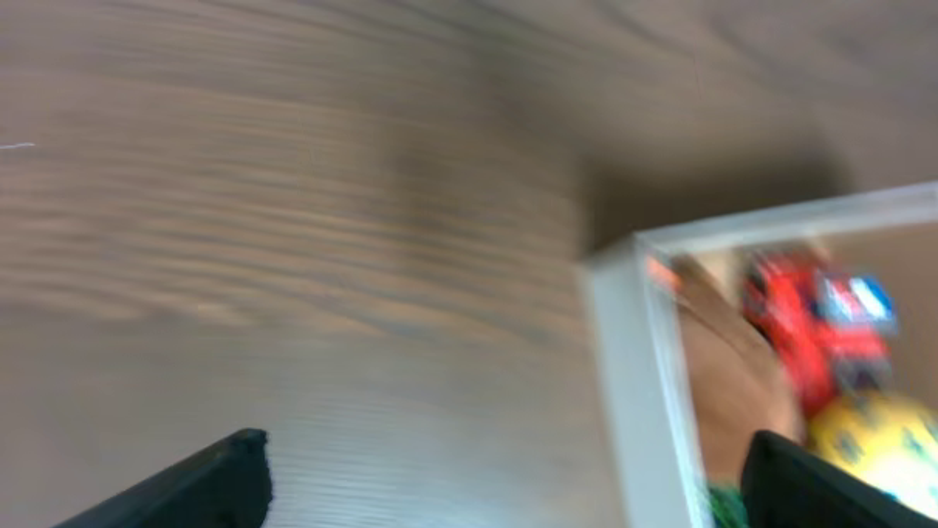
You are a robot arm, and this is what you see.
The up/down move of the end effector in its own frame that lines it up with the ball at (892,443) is 10.7 cm down.
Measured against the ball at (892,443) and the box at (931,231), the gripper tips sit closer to the ball.
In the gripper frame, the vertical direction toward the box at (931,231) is down.
